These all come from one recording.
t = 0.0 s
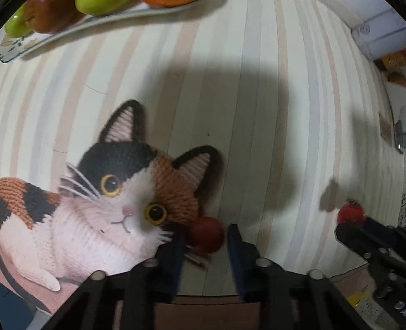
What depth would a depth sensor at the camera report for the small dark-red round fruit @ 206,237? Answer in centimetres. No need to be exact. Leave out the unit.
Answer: 11
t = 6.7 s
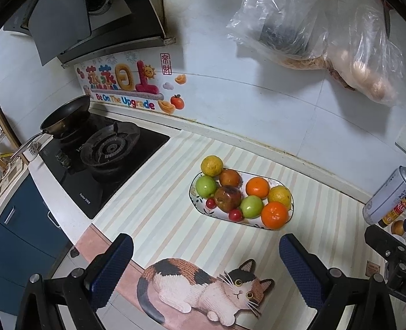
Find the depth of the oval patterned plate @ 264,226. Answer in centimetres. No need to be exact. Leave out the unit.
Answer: 39
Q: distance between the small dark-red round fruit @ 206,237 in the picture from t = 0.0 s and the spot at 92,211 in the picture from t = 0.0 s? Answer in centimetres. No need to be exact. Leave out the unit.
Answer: 9
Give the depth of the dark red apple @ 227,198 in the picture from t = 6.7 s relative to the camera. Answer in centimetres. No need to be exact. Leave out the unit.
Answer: 40
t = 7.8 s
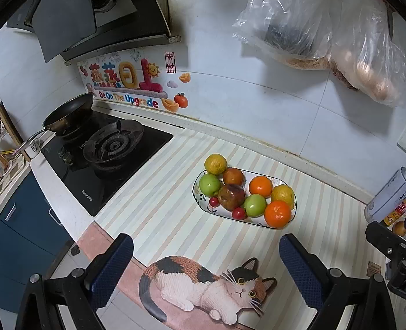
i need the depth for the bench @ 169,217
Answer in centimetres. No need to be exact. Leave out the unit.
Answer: 44
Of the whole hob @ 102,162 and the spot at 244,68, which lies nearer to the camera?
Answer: spot at 244,68
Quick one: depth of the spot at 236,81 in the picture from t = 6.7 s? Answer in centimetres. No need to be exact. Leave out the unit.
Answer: 46
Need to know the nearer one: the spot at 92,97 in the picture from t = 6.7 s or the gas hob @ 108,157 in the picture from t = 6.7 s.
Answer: gas hob @ 108,157 in the picture from t = 6.7 s
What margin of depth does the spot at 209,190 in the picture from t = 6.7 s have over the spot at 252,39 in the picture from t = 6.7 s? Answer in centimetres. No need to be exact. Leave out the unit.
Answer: 18
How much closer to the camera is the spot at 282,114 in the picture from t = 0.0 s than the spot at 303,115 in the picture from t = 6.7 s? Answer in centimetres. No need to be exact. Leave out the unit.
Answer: 28
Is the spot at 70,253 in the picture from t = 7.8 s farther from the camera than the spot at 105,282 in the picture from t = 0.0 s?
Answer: yep
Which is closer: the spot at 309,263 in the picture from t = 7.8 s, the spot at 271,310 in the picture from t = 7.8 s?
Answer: spot at 309,263 in the picture from t = 7.8 s
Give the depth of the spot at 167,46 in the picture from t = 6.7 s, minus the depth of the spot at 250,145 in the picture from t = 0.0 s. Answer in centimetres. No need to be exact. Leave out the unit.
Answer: 34
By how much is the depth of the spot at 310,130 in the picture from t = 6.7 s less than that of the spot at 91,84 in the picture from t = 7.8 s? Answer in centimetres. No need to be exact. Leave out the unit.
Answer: 42
